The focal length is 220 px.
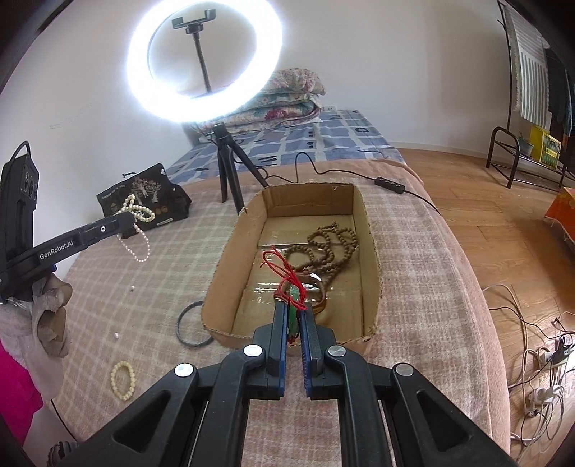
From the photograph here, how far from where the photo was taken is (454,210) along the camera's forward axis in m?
0.836

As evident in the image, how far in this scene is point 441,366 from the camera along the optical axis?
0.174m

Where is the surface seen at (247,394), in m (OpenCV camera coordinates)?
(-0.013, 0.047, 0.059)

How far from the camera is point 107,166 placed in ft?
1.892

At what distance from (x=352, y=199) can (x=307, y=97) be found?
0.867 m

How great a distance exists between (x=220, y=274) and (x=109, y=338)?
0.841 ft

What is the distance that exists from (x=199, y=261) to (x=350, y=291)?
9.89 inches

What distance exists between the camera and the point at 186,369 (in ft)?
0.198

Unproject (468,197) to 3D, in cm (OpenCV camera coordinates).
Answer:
(98.8, -29.0, 89.3)

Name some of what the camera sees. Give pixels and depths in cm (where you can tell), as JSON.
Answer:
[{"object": "green pendant", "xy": [294, 316]}, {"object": "cream bead bracelet", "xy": [123, 380]}, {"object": "dark ring", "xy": [189, 327]}, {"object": "checked blanket", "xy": [144, 295], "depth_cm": 32.2}, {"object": "cardboard box", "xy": [372, 259], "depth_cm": 23.2}, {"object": "ring light", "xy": [205, 61]}]

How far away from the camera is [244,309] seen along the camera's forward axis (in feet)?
0.887

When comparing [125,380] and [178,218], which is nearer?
[125,380]

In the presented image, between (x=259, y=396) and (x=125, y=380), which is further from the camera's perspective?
(x=125, y=380)

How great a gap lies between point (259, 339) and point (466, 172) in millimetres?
1689

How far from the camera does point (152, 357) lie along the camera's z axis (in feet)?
0.778

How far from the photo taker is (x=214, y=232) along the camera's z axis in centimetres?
41.5

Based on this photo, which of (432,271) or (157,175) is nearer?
(432,271)

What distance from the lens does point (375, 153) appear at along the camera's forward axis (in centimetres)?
61.5
